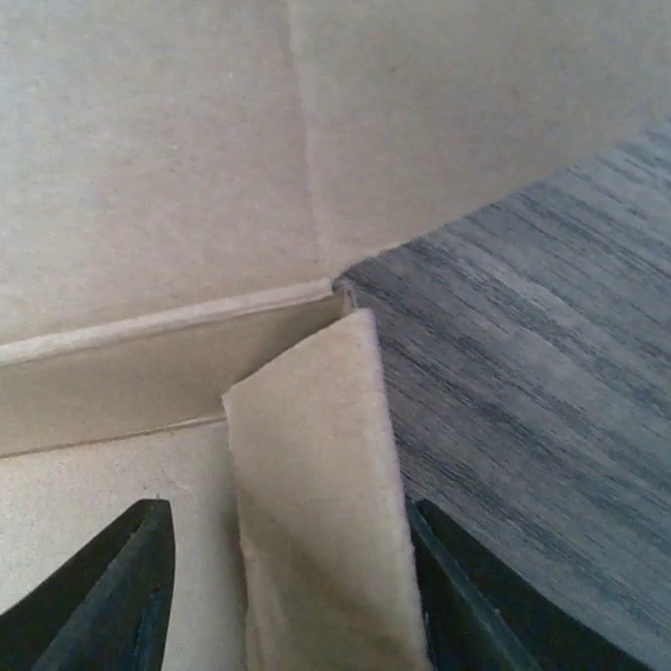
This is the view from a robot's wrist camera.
Question: If the gripper were to line up with the paper box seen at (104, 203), would it shift left or right? Answer in a sentence.
Answer: The paper box lies to the gripper's left.

Question: How far must the end effector move forward until its tips are level with the paper box? Answer in a sentence.
Answer: The forward offset of the paper box from the gripper's fingertips along the approach axis is 5.6 centimeters.

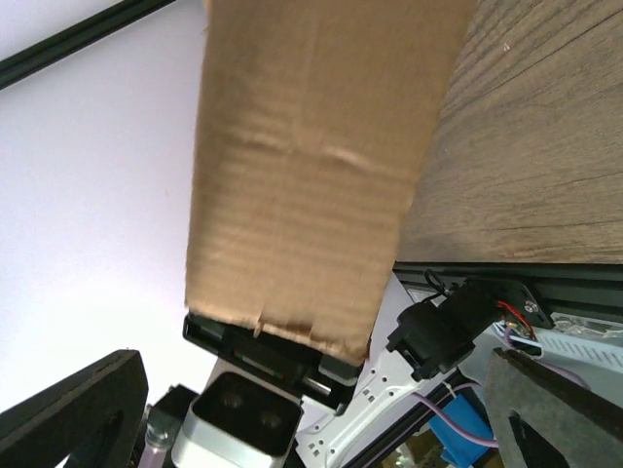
Question: How far must the end effector move forward until its tips are level with the box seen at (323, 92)? Answer in a sentence.
Answer: The forward offset of the box from the gripper's fingertips along the approach axis is 1.5 centimeters.

